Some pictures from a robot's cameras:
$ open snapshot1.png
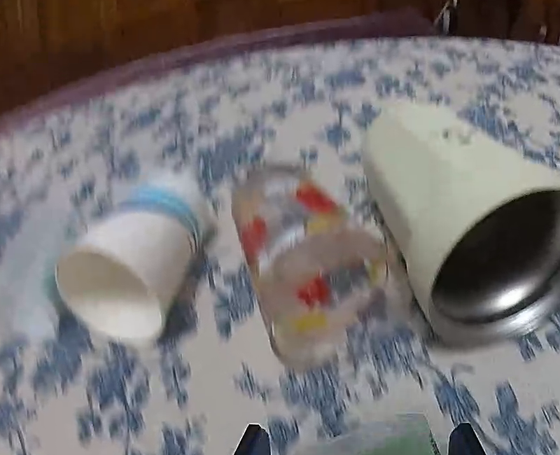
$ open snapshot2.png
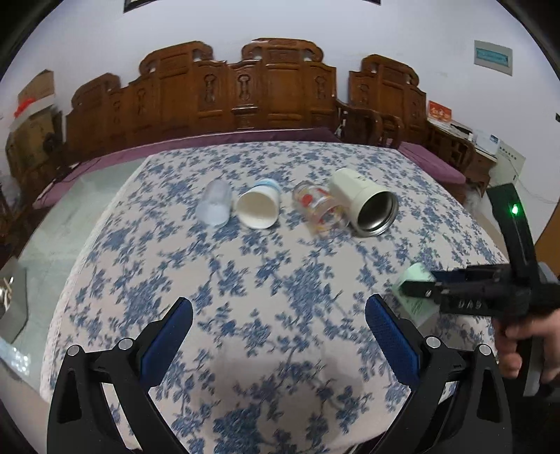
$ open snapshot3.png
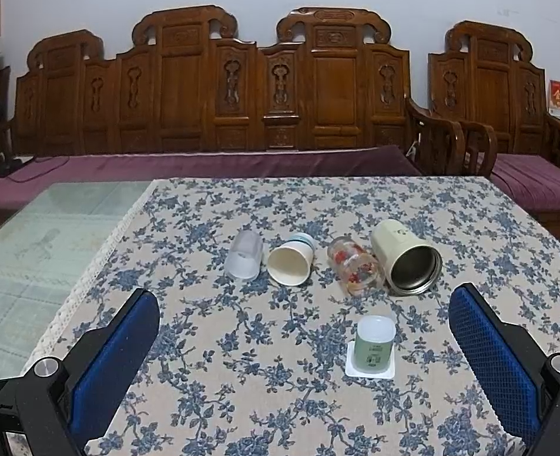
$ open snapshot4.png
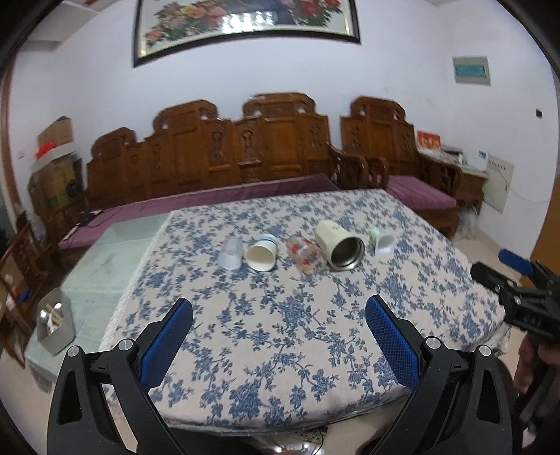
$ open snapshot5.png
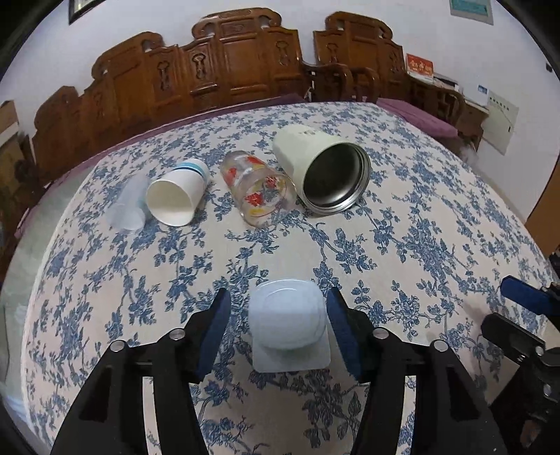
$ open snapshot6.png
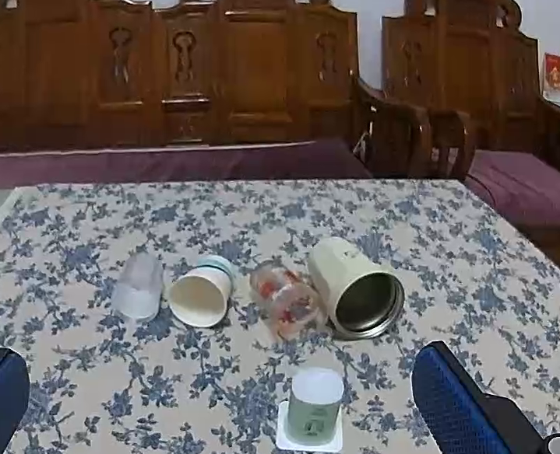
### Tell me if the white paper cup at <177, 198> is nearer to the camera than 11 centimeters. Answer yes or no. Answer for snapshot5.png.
no

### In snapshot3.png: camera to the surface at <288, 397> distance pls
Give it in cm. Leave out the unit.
40.0

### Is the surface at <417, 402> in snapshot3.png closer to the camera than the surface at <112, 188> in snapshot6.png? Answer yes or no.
yes

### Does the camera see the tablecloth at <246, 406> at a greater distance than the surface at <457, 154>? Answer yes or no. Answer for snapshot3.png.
no

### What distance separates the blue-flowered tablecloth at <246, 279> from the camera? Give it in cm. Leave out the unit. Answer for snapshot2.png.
29.0

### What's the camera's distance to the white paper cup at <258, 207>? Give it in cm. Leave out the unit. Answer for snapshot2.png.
34.8

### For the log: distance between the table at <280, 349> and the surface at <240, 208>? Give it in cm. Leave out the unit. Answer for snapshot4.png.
60.9

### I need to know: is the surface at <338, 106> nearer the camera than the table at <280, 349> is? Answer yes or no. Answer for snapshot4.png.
no

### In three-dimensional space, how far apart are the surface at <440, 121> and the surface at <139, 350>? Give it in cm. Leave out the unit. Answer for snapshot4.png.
238.4

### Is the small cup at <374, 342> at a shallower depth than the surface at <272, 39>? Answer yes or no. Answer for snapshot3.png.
yes

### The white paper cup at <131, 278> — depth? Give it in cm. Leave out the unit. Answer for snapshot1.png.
20.7

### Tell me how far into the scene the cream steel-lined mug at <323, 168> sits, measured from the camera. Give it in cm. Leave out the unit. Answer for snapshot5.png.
25.1

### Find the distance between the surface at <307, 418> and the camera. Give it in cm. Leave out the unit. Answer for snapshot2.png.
15.8

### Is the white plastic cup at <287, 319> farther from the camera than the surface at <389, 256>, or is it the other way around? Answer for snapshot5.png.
surface at <389, 256>

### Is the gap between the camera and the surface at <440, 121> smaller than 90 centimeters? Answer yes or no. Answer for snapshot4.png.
no

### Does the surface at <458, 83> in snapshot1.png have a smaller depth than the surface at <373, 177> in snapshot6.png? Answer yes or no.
yes

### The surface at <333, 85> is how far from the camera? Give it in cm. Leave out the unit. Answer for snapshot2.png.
113.7

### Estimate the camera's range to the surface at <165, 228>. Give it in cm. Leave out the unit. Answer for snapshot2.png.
36.0

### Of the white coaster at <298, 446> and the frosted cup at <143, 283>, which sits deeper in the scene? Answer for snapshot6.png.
frosted cup

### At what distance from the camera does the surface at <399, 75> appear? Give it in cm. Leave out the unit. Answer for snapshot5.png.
104.0

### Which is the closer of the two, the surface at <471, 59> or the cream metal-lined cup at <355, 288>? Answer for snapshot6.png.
cream metal-lined cup at <355, 288>

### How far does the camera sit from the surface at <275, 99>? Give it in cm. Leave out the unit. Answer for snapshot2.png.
115.7

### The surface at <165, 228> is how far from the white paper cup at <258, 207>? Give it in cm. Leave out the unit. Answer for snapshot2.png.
18.0

